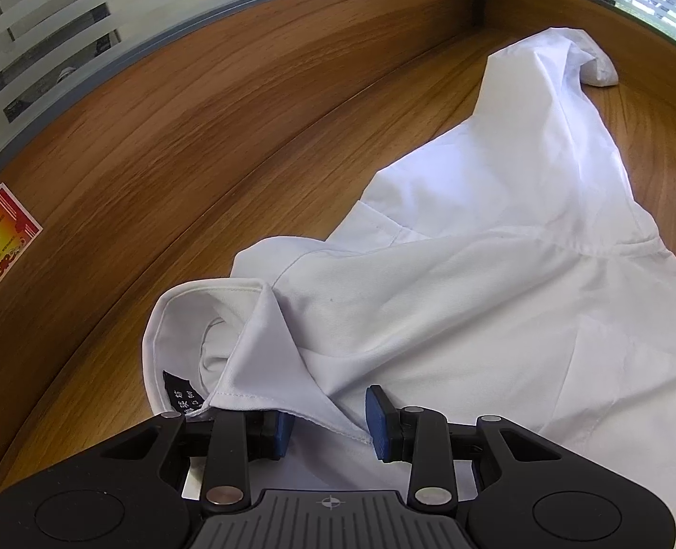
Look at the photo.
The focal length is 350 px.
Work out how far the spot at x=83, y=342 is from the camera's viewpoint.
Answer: 179 mm.
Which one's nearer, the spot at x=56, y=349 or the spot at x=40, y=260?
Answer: The spot at x=40, y=260.
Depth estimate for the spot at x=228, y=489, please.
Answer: 57 mm.
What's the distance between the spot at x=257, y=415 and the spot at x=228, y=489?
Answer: 45 mm.
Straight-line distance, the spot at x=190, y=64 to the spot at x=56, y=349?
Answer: 185 mm.
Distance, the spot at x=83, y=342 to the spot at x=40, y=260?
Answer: 67 mm.
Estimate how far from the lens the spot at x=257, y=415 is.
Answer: 101 mm.
